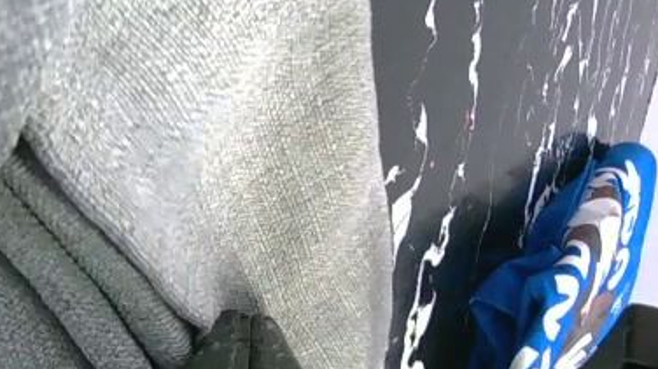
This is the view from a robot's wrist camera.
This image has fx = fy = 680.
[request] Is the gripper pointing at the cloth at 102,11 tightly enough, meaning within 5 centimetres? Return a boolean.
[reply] false
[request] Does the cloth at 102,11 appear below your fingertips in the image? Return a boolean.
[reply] false
